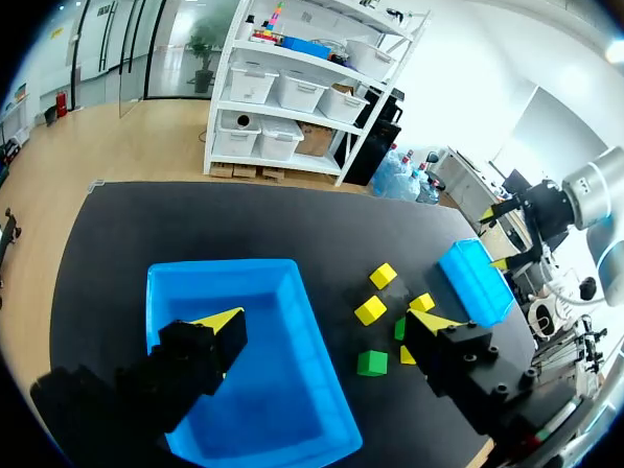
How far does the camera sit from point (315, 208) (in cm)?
44.4

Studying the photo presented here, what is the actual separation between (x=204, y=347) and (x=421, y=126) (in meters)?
2.812

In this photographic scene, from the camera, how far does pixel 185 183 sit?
36.3 centimetres

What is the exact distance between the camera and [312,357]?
214mm

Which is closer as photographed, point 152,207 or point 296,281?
point 296,281

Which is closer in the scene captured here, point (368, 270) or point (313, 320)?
point (313, 320)

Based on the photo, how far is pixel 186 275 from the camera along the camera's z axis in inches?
8.10

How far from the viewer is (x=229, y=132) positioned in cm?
122.9

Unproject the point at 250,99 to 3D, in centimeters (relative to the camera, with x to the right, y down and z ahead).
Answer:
(-39.5, -83.1, 114.9)

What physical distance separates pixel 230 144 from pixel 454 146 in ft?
9.261

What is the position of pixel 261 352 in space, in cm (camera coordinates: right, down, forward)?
(-6.2, 14.3, 23.5)

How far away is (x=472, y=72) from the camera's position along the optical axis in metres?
1.566

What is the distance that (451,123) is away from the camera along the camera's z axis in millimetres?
2146

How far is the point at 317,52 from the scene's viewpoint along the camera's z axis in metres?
0.977

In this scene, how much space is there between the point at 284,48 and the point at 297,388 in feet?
4.666

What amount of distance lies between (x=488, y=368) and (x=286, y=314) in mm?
245

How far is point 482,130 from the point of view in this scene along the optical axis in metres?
2.227

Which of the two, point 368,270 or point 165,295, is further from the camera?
point 368,270

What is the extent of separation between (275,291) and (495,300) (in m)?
0.584

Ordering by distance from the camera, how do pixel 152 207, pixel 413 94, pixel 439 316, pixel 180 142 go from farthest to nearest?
pixel 413 94, pixel 180 142, pixel 439 316, pixel 152 207

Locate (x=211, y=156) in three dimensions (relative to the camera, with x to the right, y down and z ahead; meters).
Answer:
(-0.703, -0.536, 1.350)

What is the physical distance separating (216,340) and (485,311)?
1.696 feet

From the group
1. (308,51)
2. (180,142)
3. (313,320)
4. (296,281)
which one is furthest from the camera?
(180,142)
